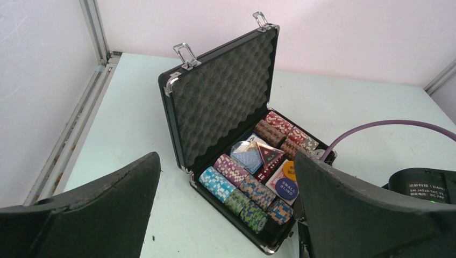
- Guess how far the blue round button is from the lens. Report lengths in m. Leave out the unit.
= 0.479
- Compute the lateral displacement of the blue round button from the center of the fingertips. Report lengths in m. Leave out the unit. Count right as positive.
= 0.119
